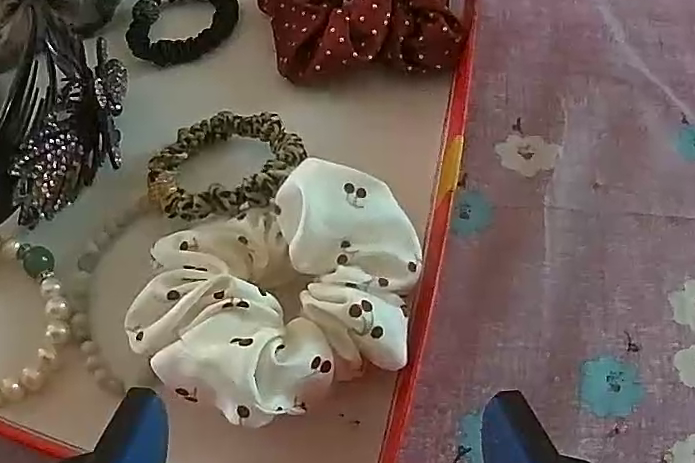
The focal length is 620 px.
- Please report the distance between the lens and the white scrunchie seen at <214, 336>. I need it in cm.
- 16.6 centimeters
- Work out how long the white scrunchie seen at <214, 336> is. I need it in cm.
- 8.9 centimeters
